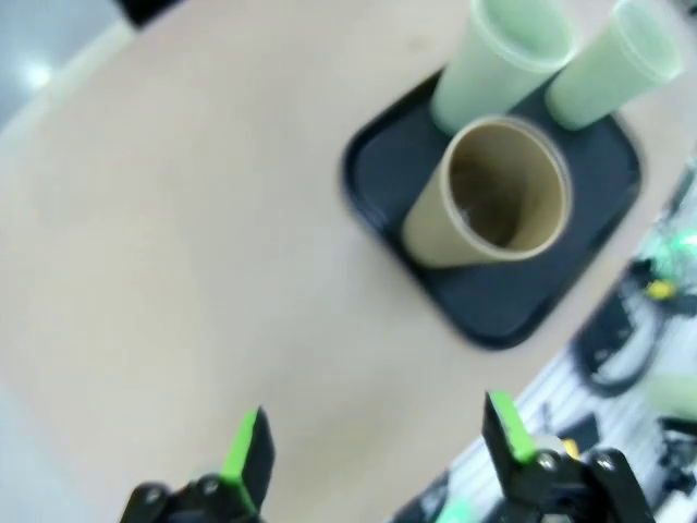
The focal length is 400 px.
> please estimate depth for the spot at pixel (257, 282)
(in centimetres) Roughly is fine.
Somewhere near 36 cm.
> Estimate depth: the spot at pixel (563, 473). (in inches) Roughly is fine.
Around 3 in.
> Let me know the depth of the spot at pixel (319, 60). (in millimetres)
Maybe 378 mm.
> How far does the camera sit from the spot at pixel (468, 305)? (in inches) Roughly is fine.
Estimated at 15 in.
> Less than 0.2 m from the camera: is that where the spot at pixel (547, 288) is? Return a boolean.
False
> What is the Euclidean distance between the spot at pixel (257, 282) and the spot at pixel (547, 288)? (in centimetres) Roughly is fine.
Roughly 29 cm in a straight line.
